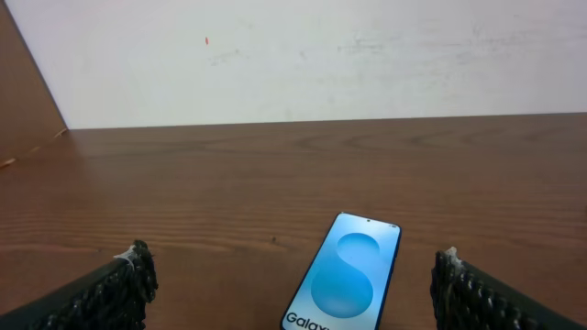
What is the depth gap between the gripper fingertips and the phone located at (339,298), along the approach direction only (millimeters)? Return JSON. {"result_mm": 111}
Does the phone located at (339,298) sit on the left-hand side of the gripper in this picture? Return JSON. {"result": false}
